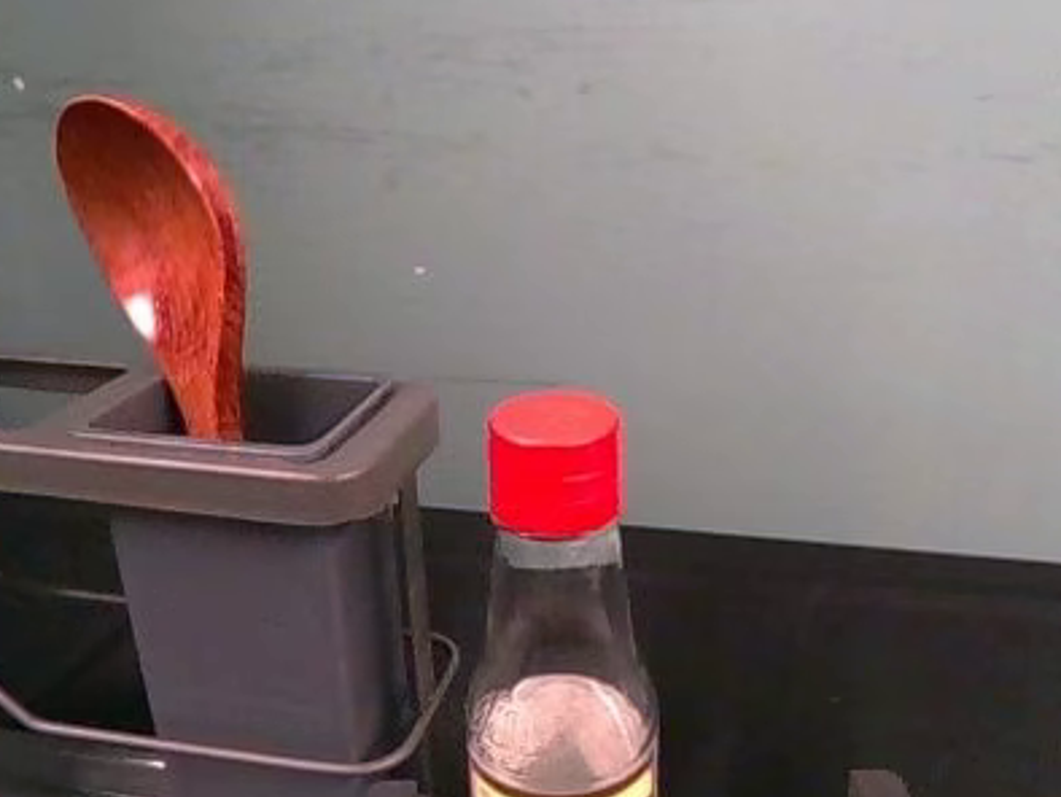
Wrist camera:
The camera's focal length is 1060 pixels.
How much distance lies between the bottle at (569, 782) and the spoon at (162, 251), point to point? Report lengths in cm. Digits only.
16.4
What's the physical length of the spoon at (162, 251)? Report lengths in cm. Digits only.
7.7
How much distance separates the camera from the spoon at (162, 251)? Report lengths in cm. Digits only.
26.8
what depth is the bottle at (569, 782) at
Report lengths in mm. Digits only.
240
